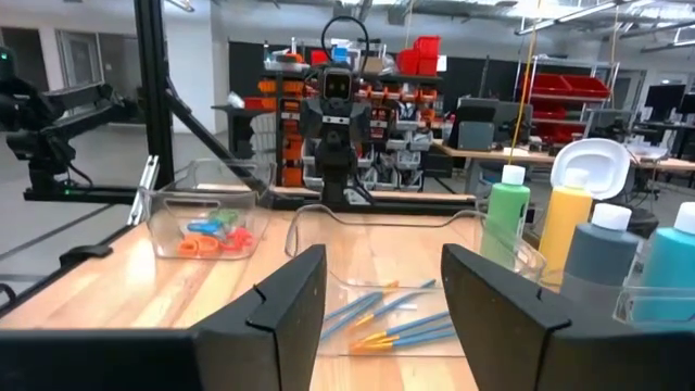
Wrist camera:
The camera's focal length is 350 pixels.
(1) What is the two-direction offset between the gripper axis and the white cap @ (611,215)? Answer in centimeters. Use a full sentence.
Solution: The sideways and vertical offset from the gripper's axis to the white cap @ (611,215) is 22.9 centimeters to the right and 7.1 centimeters down.
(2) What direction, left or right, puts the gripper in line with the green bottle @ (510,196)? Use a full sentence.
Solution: Aligning the TCP with the green bottle @ (510,196) requires a shift to the right.
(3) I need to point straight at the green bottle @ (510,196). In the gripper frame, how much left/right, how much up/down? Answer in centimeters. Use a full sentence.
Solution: The alignment correction needed for the green bottle @ (510,196) in gripper coordinates is 20.3 centimeters to the right and 10.6 centimeters down.
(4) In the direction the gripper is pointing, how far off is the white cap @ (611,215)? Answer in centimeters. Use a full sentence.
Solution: The along-axis distance from the fingertips to the white cap @ (611,215) works out to 19.5 centimeters.
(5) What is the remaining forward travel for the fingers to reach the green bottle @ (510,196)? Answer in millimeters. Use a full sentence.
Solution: The approach depth from the fingertips to the green bottle @ (510,196) is about 339 millimeters.
